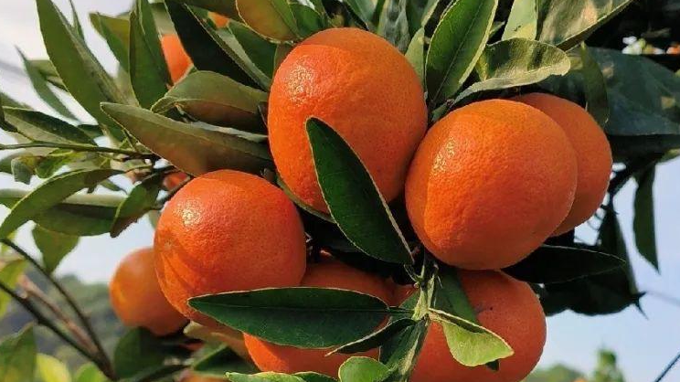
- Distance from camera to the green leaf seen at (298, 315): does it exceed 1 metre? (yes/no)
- no
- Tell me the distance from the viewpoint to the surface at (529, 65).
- It's about 0.514 metres away.
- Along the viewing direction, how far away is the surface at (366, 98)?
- The depth is 0.500 metres.
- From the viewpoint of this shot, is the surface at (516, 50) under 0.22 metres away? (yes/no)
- no
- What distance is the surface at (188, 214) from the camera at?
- The camera is 0.516 metres from the surface at (188, 214).
